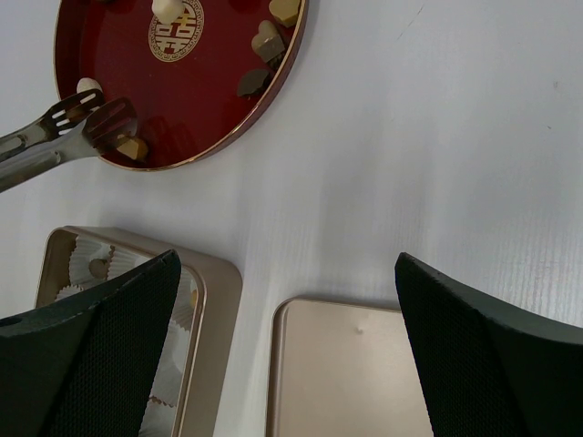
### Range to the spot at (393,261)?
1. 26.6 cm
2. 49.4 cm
1

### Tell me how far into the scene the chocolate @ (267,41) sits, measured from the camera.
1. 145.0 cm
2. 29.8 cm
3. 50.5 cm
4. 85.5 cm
2

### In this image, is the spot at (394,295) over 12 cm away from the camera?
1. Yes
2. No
1

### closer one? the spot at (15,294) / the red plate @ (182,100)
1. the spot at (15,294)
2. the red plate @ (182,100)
2

